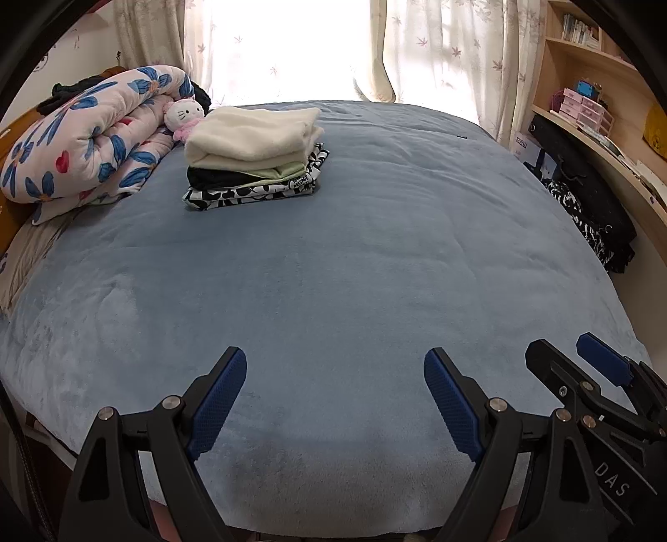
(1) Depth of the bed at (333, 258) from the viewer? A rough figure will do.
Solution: 0.38 metres
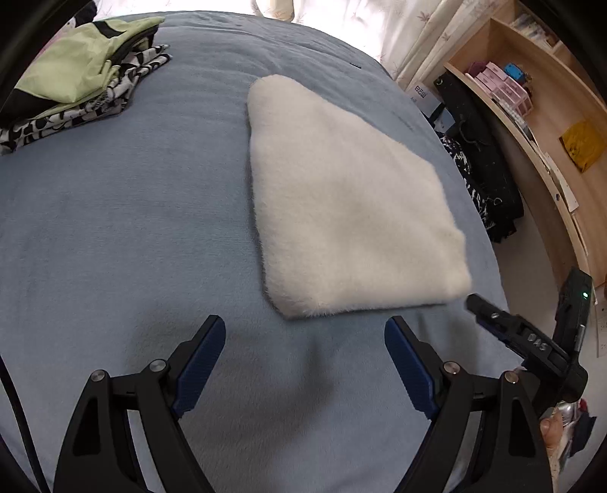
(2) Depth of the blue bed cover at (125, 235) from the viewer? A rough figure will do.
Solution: 0.16 metres
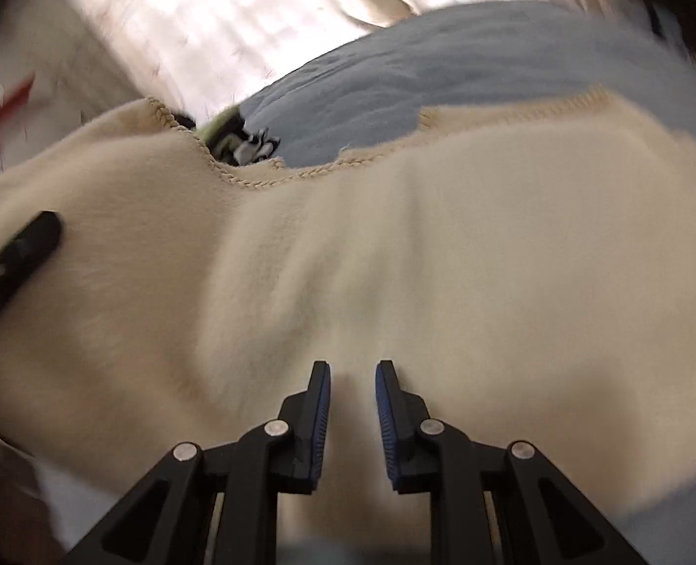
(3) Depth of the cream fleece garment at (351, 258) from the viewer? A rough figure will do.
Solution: 0.16 metres
